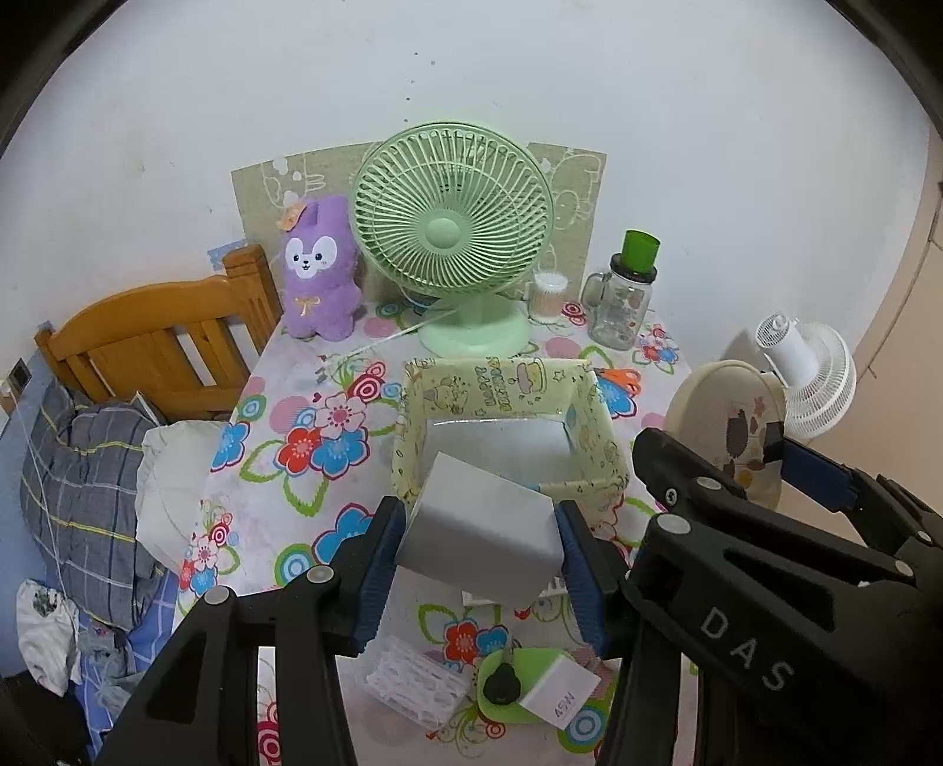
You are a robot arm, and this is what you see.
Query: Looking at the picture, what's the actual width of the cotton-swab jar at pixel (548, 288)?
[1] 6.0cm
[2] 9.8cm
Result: 1
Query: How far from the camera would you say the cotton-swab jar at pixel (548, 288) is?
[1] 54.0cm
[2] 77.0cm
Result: 1
